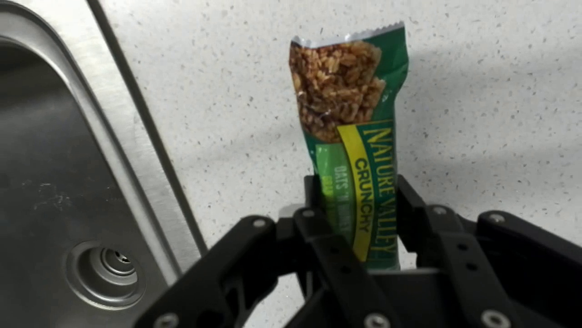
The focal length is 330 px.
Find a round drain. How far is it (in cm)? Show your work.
Position in the image: (106, 279)
Endpoints: (67, 262), (143, 292)
Size in the image = sqrt((143 - 67)^2 + (292 - 262)^2) = 82 px
Physical size ≈ 11.2 cm
Distance = focal length * physical size / size in the image = 330 * 11.2 / 82 = 45.1 cm
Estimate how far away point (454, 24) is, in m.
0.207
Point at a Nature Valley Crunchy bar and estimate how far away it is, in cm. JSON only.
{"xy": [348, 69], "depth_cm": 13.1}
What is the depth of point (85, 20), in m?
0.214
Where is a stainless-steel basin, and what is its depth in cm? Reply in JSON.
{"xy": [102, 243], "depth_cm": 44.3}
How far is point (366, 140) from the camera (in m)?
0.139
